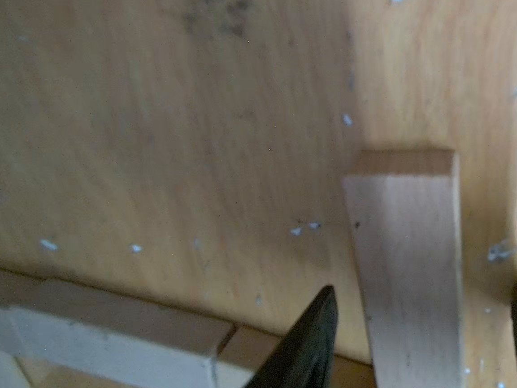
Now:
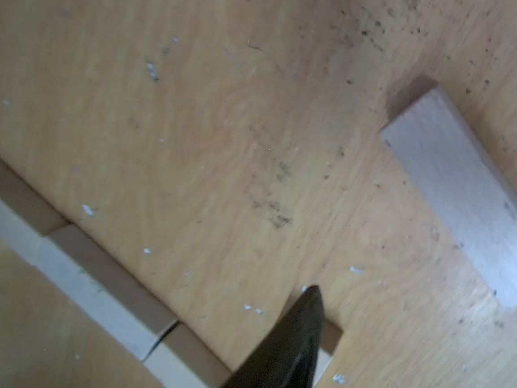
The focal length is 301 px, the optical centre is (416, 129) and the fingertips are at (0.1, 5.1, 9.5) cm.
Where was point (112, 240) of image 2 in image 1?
[97, 265]
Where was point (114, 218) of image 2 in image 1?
[77, 231]
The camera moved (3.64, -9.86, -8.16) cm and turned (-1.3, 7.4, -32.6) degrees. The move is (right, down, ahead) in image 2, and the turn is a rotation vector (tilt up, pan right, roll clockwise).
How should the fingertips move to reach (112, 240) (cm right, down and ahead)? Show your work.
In image 1: (97, 265)
Lens distortion: small
Corrected for the turn = (97, 265) rotated by (1.3, -7.4, 32.6) degrees = (-25, 42)
Disparity in y = 42 − 240 = -198 px
Pixels from centre = 42 − 129 = -87 px
Depth = (focal length × move down − pixels from centre × move ahead) / disparity = (301 × (-9.86) − (-87) × (-8.16)) / (-198) = (-2967.86 − 709.92) / (-198) = -3677.78 / (-198) = 18.6 cm
Right of the camera ≈ -18.9 cm
Down from the camera ≈ 6.4 cm
Offset = (right, down, depth) − fingertips = (-18.9, 6.4, 18.6) − (0.1, 5.1, 9.5) = (-19.0, 1.3, 9.1) cm
Between the fingers? no
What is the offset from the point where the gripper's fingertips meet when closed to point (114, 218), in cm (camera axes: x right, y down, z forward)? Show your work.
In image 1: (77, 231)
Lens distortion: small
Corrected for the turn = (77, 231) rotated by (1.3, -7.4, 32.6) degrees = (-26, -5)
Disparity in y = -5 − 218 = -223 px
Pixels from centre = -5 − 129 = -134 px
Depth = (focal length × move down − pixels from centre × move ahead) / disparity = (301 × (-9.86) − (-134) × (-8.16)) / (-223) = (-2967.86 − 1093.44) / (-223) = -4061.3 / (-223) = 18.2 cm
Right of the camera ≈ -18.3 cm
Down from the camera ≈ 5.0 cm
Offset = (right, down, depth) − fingertips = (-18.3, 5.0, 18.2) − (0.1, 5.1, 9.5) = (-18.4, -0.1, 8.7) cm
Between the fingers? no
